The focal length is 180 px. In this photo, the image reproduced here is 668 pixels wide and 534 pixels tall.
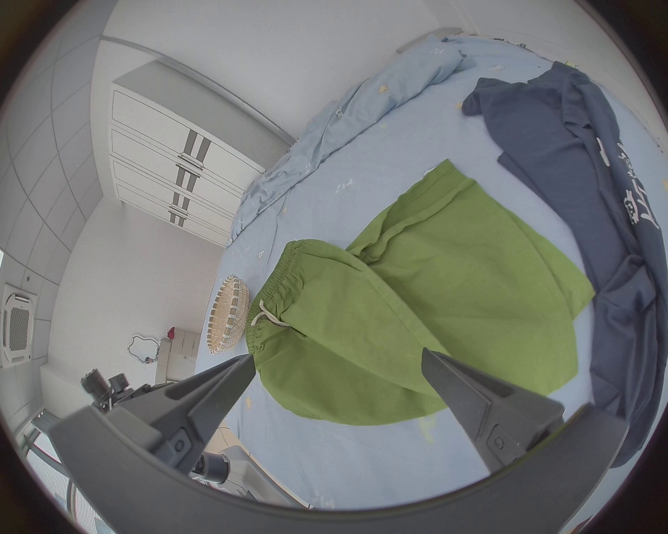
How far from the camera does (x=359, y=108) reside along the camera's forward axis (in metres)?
0.452

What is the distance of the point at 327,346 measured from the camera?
236mm

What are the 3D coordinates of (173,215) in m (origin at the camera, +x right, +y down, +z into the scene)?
(-1.890, -0.616, 1.644)

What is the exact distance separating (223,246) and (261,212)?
6.047 feet

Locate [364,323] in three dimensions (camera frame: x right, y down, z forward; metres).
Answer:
(0.038, 0.069, 0.215)

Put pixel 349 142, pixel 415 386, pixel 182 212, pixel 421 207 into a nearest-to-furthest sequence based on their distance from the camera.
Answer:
pixel 415 386 < pixel 421 207 < pixel 349 142 < pixel 182 212

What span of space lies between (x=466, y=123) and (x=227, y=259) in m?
1.303

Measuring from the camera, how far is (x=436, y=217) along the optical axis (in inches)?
8.68

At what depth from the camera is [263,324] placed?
328 mm

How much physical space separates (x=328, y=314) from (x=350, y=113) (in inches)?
24.33

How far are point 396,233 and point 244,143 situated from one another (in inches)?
56.81

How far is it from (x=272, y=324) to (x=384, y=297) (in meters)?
0.229

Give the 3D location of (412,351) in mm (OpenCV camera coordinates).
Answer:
(79, 84, 162)

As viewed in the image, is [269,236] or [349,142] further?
[269,236]

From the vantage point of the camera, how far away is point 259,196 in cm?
84.7

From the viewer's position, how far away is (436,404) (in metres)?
0.139

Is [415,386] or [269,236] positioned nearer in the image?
[415,386]

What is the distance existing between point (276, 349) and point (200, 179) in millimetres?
1684

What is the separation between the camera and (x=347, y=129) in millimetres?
489

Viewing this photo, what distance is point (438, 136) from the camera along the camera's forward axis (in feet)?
0.881

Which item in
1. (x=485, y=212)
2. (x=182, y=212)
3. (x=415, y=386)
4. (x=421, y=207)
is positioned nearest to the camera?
(x=415, y=386)

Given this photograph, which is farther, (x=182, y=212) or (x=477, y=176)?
(x=182, y=212)

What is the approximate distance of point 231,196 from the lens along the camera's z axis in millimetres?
1456
